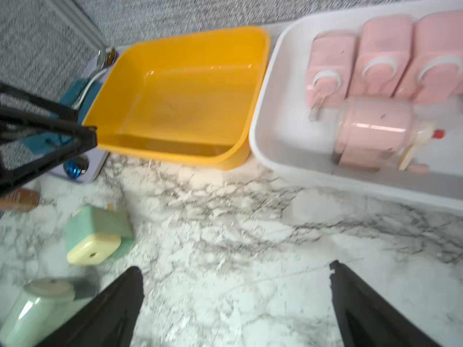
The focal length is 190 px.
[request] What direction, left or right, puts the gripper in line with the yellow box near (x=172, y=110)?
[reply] The yellow box near (x=172, y=110)? left.
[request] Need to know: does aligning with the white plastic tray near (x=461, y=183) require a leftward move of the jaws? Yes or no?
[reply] no
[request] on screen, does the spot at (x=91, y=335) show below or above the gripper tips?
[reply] In the picture, the spot at (x=91, y=335) is below the gripper tips.
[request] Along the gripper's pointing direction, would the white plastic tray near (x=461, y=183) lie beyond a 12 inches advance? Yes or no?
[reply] no
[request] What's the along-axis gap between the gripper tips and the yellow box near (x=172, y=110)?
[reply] Around 38.4 centimeters to go.
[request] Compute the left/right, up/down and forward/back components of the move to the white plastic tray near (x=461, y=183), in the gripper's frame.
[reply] Shift 26.0 centimeters to the right, 2.7 centimeters down and 13.3 centimeters forward.
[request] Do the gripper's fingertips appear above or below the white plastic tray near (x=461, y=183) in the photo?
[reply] In the photo, the gripper's fingertips are below the white plastic tray near (x=461, y=183).
